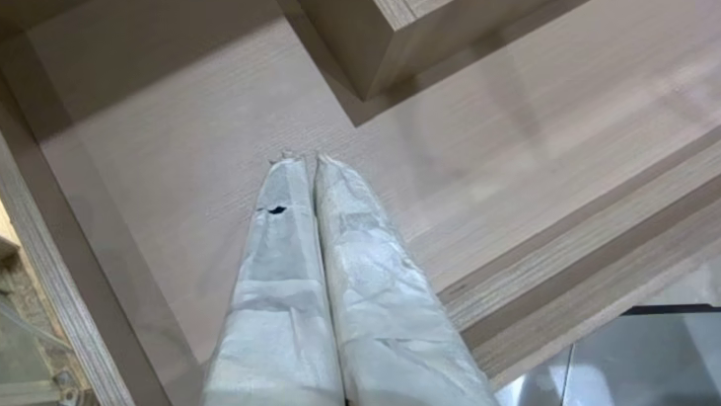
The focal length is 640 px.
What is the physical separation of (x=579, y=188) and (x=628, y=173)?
0.145 ft

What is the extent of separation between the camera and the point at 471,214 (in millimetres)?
525

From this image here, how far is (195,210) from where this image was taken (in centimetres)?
50.0

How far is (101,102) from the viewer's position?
20.04 inches

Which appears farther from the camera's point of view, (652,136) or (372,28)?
(652,136)

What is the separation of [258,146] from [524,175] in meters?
0.21

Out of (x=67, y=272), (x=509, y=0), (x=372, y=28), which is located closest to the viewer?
(x=67, y=272)

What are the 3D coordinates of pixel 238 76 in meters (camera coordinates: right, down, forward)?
(-0.105, -0.106, 0.533)

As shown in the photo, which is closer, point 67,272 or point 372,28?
point 67,272

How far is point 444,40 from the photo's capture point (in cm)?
51.6

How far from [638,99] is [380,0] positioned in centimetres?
26.0

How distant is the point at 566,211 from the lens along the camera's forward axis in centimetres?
53.5

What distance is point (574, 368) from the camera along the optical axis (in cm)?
53.5

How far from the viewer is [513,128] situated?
551mm

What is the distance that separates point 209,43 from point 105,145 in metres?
0.12

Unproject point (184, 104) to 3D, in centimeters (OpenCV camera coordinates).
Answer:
(-14.8, -8.2, 52.0)

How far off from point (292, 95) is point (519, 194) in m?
0.20

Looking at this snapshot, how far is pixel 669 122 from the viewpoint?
0.57 metres

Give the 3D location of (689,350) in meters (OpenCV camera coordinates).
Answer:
(0.252, 0.115, 0.548)

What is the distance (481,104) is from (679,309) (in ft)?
0.74

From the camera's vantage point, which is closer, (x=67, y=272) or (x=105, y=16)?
(x=67, y=272)

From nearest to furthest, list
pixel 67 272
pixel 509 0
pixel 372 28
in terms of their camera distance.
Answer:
pixel 67 272, pixel 372 28, pixel 509 0

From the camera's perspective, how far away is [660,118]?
1.882ft
